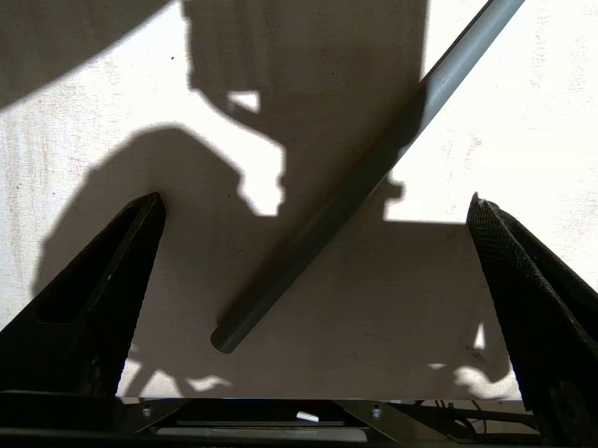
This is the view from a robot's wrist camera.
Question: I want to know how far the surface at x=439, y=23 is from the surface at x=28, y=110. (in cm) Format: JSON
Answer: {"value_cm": 11}

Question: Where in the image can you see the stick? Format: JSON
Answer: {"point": [344, 192]}

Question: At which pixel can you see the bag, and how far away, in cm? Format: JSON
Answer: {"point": null, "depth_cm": null}

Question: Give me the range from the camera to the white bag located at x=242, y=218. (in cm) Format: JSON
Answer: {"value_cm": null}

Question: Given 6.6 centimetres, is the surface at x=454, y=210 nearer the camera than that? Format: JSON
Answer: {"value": false}

